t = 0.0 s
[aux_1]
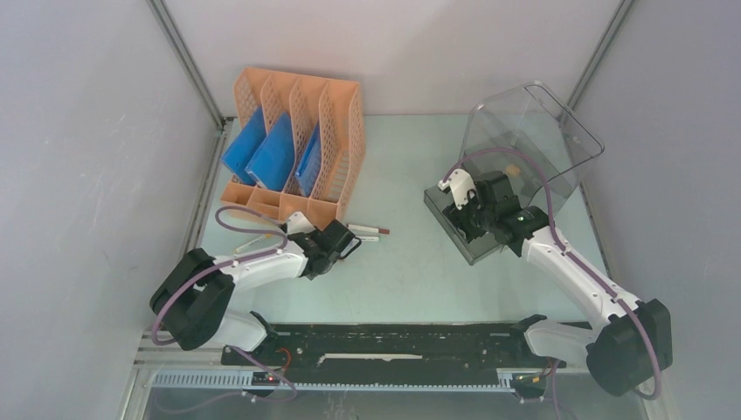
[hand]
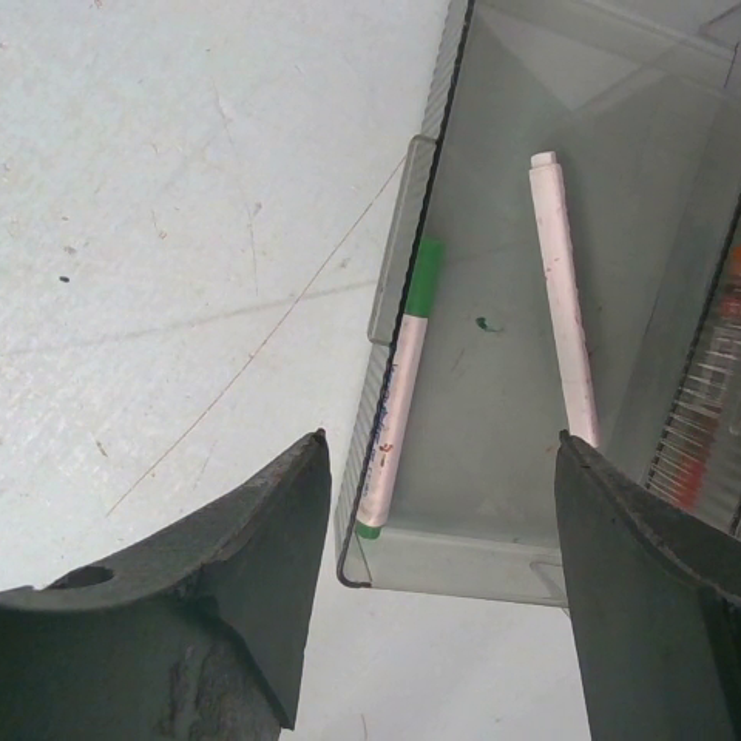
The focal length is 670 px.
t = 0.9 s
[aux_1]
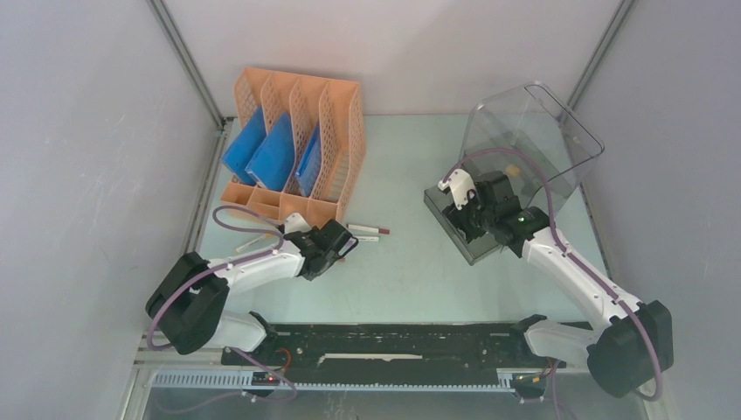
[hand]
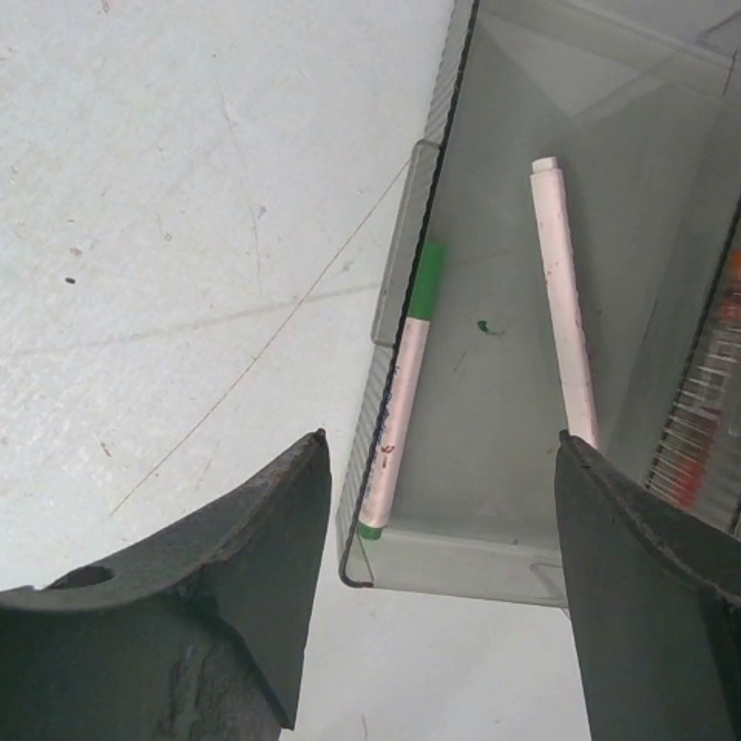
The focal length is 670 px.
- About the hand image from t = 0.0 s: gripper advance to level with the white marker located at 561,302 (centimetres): 11.2
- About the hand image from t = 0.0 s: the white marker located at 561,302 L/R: right
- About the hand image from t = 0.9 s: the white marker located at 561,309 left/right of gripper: right
